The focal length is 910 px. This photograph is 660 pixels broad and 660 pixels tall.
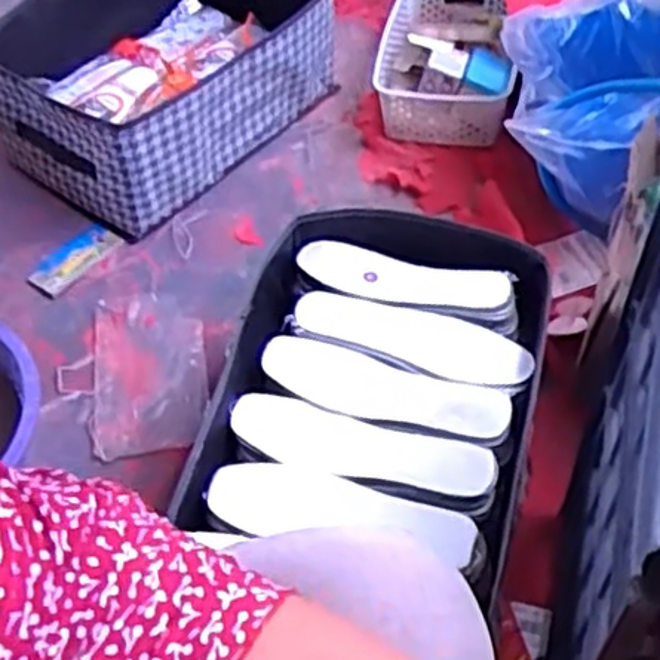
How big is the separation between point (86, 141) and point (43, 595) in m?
0.897

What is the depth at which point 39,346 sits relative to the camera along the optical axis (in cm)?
109.0

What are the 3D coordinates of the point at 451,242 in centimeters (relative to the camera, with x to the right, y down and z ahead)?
(12.9, -9.3, 96.0)

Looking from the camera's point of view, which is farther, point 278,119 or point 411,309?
point 278,119

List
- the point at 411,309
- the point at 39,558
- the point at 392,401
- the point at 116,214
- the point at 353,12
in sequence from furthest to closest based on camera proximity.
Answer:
the point at 353,12, the point at 116,214, the point at 411,309, the point at 392,401, the point at 39,558

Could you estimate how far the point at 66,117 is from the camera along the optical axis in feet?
3.750

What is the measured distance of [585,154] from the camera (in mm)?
1054

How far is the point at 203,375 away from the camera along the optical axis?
1.054m

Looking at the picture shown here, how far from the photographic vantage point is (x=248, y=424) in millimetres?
832

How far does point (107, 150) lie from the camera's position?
3.687 ft

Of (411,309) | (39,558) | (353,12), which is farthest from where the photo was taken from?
(353,12)

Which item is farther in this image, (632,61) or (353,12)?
(353,12)

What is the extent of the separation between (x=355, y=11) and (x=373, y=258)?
0.758 m

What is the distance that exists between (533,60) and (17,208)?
751 millimetres

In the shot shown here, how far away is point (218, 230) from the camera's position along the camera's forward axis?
1.230m

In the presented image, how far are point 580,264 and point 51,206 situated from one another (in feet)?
2.415

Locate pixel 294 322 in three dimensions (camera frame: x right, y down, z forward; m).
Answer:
(-0.036, -0.008, 0.915)

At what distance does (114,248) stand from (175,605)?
926mm

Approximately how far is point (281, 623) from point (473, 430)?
1.664 ft

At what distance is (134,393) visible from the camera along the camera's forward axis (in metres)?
1.057

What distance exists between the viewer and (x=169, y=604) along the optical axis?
1.105 ft

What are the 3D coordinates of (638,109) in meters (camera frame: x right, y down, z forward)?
(0.344, -0.246, 1.008)

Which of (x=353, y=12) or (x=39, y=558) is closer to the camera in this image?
(x=39, y=558)
